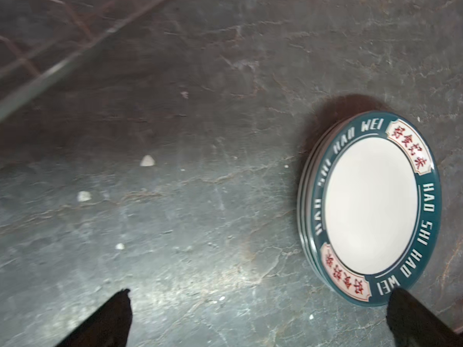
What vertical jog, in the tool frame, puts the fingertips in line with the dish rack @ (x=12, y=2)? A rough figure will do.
10 centimeters up
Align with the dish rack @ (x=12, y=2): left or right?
left
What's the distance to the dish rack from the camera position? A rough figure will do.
approx. 17 centimeters
